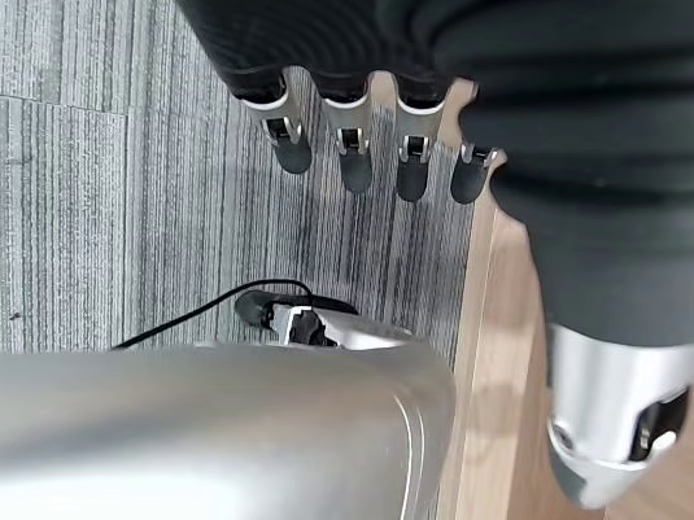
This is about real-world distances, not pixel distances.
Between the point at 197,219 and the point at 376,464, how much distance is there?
0.52 m

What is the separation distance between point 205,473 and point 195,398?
0.02 m

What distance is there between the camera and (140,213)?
576mm

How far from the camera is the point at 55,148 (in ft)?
1.80

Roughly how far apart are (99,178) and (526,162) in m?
0.61

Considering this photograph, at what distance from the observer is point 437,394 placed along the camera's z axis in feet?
0.62

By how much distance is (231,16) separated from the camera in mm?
78

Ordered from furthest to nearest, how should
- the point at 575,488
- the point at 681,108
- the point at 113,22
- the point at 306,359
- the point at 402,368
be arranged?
the point at 113,22 → the point at 402,368 → the point at 306,359 → the point at 575,488 → the point at 681,108

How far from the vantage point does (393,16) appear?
63mm

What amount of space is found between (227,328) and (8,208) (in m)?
0.30

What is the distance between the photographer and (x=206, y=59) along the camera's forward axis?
0.58 m

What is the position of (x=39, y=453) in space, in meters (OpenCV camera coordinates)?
(-0.059, 0.038, 0.081)

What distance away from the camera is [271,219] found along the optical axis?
2.014 ft

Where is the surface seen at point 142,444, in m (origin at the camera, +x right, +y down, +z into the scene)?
(-0.045, 0.041, 0.091)

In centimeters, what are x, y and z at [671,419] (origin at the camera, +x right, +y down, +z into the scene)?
(5.2, 2.5, 5.9)

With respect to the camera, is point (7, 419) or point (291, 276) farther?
point (291, 276)

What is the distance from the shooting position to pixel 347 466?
0.395 ft

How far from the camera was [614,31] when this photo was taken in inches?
1.65

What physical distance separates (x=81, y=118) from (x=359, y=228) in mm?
382

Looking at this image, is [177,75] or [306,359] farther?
[177,75]

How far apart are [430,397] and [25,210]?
58.1 cm

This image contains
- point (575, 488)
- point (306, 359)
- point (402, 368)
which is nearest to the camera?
point (575, 488)
